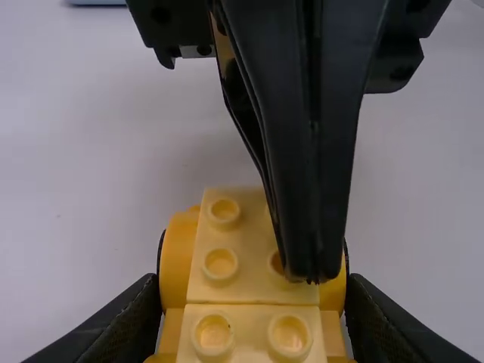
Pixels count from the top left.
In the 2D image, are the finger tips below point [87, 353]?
no
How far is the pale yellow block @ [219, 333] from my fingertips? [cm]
roughly 3.2 cm
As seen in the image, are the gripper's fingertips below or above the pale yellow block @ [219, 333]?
above
